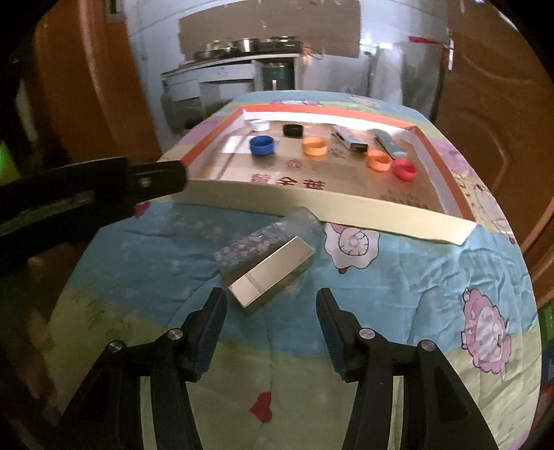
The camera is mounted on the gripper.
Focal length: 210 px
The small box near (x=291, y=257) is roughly 0.7 inches across.
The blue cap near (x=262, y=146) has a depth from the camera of 9.5 inches.
